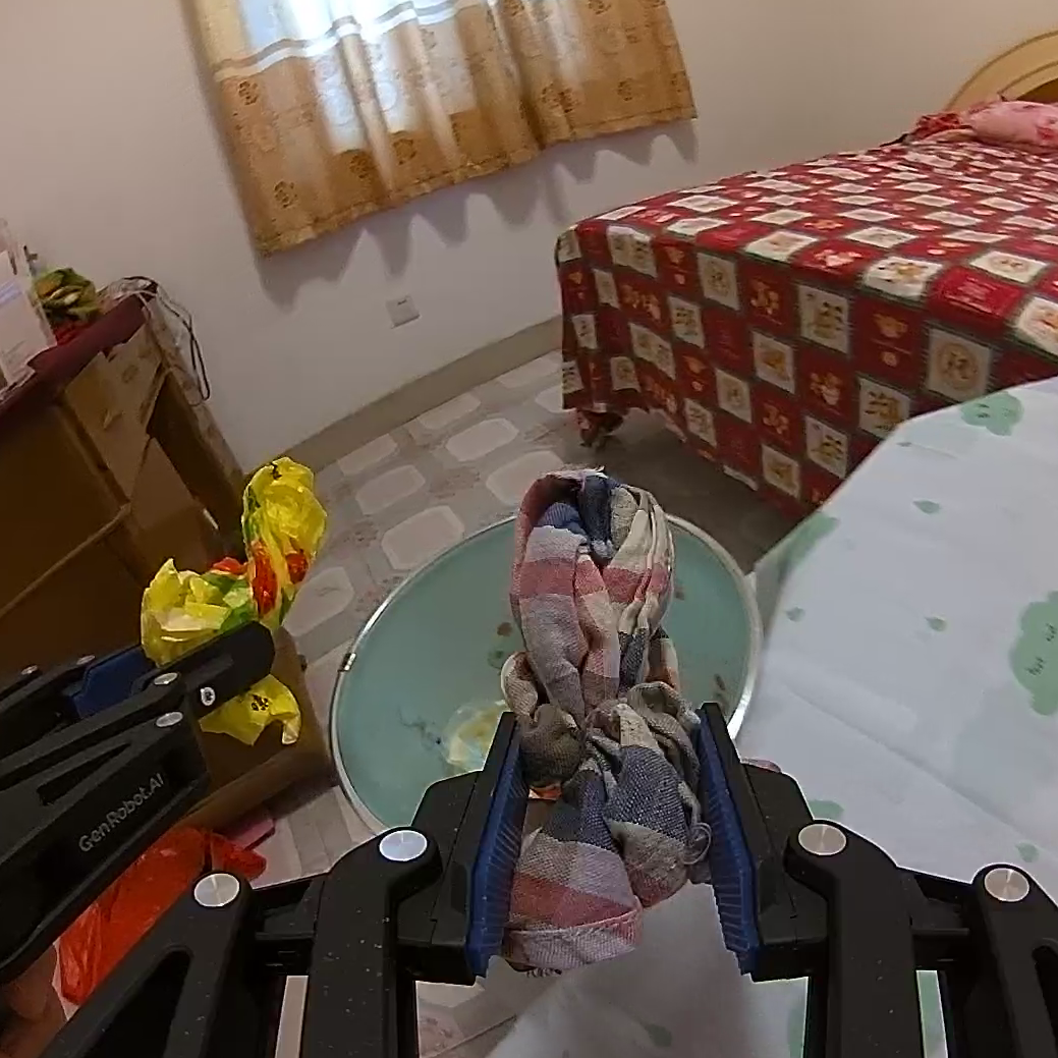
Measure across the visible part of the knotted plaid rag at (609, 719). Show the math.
Real size: about 3.2 cm
Opposite edges: (520, 721), (697, 719)
Size in the image = sqrt((697 - 520)^2 + (721 - 719)^2) = 177 px
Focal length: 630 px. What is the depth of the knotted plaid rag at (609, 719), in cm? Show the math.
Distance from the camera = focal length * real size / size in the image = 630 * 3.2 / 177 = 11.4 cm
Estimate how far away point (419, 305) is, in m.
1.80
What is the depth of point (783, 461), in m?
0.94
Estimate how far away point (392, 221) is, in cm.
160.5
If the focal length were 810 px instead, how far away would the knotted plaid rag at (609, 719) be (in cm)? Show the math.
Distance from the camera = focal length * real size / size in the image = 810 * 3.2 / 177 = 14.6 cm
